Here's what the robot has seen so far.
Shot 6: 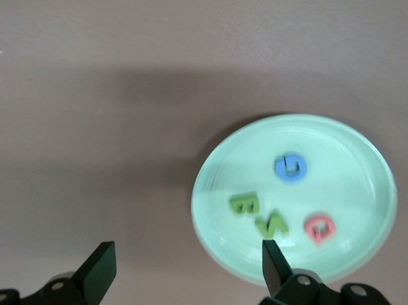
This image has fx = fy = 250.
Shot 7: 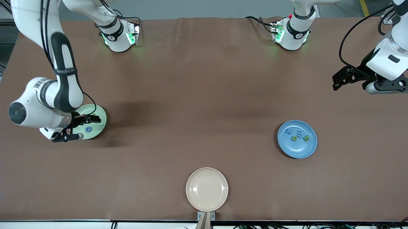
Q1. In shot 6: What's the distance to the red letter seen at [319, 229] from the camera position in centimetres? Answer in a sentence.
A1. From the lens, the red letter seen at [319, 229] is about 27.4 centimeters away.

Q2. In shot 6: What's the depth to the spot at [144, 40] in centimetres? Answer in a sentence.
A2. The spot at [144, 40] appears at a camera distance of 23.8 centimeters.

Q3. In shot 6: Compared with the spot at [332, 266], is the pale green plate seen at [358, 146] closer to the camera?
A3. yes

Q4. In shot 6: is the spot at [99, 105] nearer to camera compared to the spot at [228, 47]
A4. no

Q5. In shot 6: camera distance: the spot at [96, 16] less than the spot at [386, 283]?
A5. yes

